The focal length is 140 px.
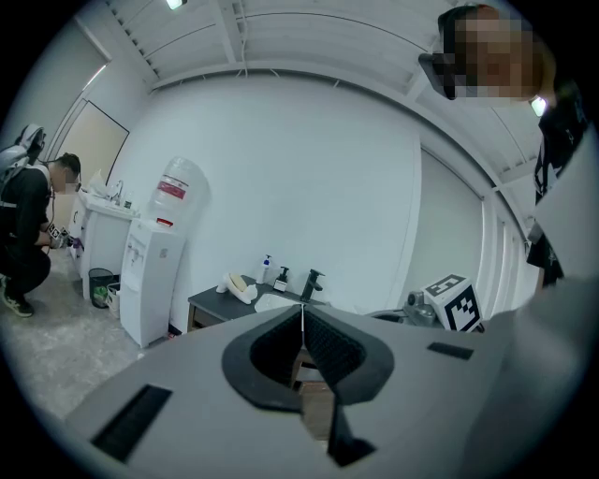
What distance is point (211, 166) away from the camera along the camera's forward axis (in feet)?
3.01

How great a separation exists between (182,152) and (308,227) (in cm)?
129.9

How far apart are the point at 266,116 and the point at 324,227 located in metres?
1.07

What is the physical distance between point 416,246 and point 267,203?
50.04 inches

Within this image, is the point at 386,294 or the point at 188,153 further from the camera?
the point at 188,153

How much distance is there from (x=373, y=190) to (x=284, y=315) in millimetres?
1044

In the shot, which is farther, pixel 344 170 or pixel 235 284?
pixel 344 170

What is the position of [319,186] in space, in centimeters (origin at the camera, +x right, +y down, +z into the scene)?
(13.6, -33.3, 90.0)

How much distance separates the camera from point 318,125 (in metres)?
0.96

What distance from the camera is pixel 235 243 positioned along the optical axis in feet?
2.81

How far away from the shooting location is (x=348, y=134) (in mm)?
959

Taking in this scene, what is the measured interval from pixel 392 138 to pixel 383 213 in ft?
2.47

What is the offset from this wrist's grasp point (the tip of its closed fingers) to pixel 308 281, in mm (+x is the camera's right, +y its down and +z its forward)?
(45, 201, 675)

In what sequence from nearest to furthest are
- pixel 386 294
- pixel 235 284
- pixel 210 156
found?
pixel 235 284
pixel 386 294
pixel 210 156

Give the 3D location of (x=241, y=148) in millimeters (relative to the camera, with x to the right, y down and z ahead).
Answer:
(-437, -679, 935)

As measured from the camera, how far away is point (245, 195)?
0.89 m

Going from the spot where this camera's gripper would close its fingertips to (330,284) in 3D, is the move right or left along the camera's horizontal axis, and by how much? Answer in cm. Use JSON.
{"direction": "right", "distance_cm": 18.8}

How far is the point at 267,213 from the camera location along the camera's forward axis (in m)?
0.88

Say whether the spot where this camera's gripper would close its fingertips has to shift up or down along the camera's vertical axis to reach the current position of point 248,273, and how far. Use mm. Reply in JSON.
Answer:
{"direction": "down", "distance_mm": 177}

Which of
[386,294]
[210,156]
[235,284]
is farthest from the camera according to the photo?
[210,156]

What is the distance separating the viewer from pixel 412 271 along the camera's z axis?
3.227 ft

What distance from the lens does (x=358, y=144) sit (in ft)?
3.11

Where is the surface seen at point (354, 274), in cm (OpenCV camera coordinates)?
(34.8, 23.9, 84.0)

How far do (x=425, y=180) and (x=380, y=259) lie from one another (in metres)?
1.10

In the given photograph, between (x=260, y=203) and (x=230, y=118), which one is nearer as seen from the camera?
(x=260, y=203)

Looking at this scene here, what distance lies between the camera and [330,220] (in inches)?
34.45

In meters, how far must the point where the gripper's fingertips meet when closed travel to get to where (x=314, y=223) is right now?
0.78
